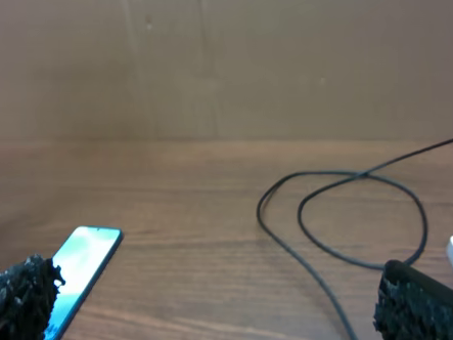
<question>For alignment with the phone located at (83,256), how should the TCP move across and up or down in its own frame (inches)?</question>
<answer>Move the gripper 6.9in to the left and 8.7in down.</answer>
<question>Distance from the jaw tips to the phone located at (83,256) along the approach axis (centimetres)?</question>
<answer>Roughly 25.5cm ahead of the tips.</answer>
